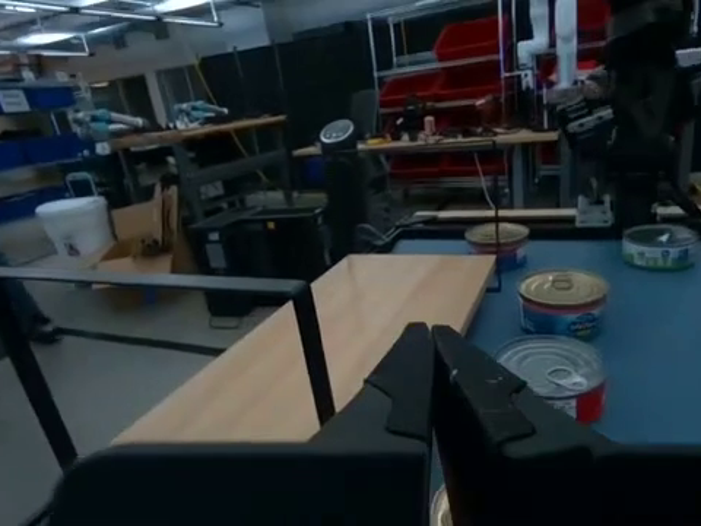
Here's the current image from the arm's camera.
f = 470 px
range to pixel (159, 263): 3.12 m.
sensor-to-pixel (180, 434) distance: 0.32 m.
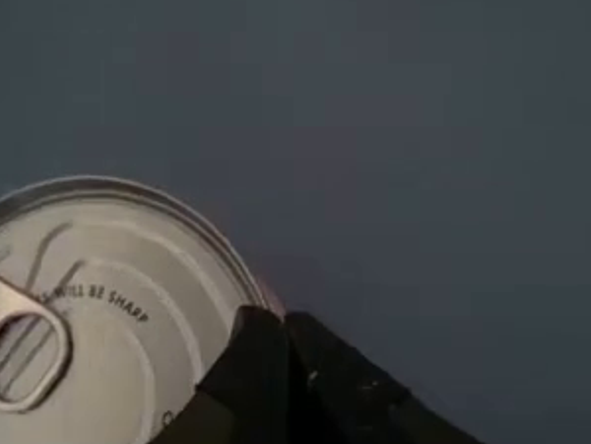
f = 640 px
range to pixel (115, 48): 0.18 m.
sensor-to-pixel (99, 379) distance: 0.12 m.
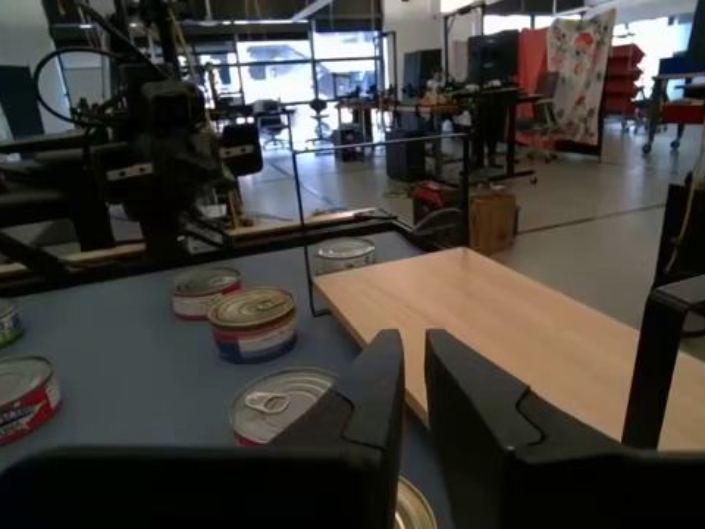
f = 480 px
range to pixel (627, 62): 3.94 m.
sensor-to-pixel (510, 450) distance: 0.06 m.
